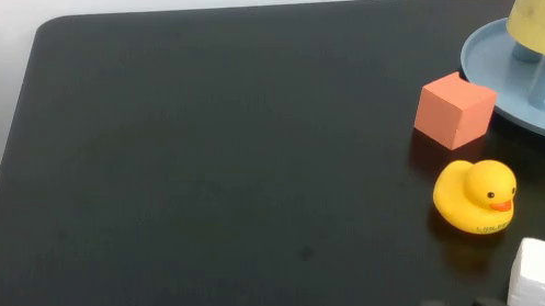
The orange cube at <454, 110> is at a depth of 49 cm.
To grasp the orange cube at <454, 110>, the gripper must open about 6 cm.
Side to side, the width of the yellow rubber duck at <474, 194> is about 5 cm.
